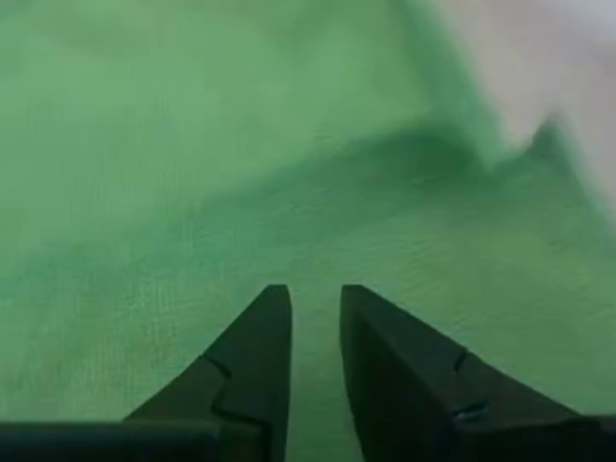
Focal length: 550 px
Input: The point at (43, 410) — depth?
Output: 5.0 in.
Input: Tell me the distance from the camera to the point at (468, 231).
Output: 5.8 in.
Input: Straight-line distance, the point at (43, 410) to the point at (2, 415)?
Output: 0.4 in.
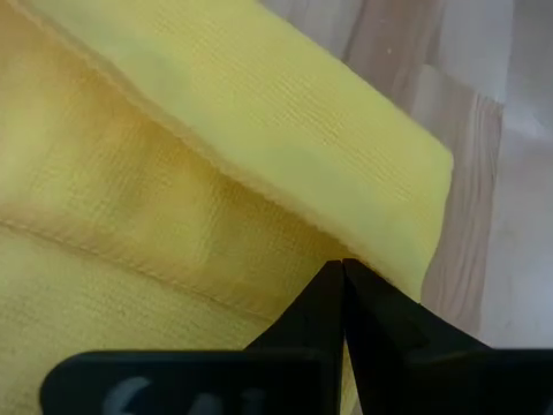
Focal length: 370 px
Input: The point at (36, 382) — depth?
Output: 3.4 in.
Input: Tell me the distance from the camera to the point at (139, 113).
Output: 4.4 in.
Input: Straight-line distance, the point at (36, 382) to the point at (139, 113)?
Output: 2.8 in.
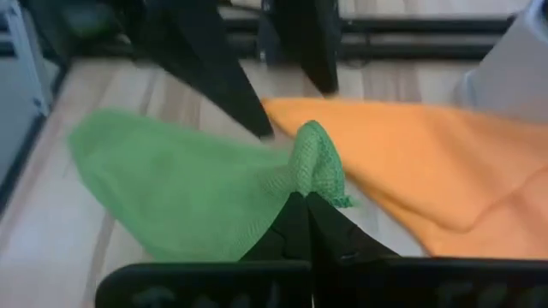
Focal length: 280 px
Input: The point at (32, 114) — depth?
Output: 15.2 in.
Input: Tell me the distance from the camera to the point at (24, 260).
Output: 12.2 in.
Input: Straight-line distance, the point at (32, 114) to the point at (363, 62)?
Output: 19.0 in.
